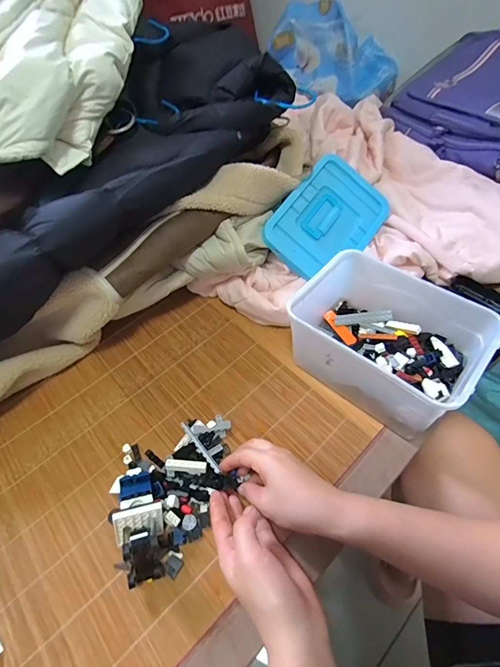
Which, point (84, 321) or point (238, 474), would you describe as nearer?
point (238, 474)

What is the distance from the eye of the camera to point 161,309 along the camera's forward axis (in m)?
0.587

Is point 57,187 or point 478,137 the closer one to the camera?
point 57,187

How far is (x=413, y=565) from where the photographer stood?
0.301 metres

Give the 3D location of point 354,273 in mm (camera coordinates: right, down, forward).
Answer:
(147, -85, 493)

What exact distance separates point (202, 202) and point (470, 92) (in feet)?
1.759

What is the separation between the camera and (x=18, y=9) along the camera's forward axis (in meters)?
0.439

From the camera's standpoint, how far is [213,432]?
1.470ft

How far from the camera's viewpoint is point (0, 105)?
0.392 meters

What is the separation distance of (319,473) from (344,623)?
46.3 cm

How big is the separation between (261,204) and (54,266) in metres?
0.296

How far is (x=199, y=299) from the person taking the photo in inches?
23.58

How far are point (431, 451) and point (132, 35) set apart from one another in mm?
705

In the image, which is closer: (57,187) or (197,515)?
(197,515)

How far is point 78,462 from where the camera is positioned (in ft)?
1.462

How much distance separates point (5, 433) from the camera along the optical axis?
0.475 m

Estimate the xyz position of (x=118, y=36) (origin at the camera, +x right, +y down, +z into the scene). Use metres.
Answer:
(-0.181, -0.411, 0.486)

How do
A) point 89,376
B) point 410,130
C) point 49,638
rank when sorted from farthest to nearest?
1. point 410,130
2. point 89,376
3. point 49,638

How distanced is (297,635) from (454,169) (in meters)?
0.672

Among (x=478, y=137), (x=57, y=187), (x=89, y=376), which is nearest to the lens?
(x=57, y=187)

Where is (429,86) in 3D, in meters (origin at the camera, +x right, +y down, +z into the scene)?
(0.337, -0.465, 0.653)

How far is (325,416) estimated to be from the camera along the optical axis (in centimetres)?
45.7

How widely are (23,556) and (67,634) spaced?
0.095 m
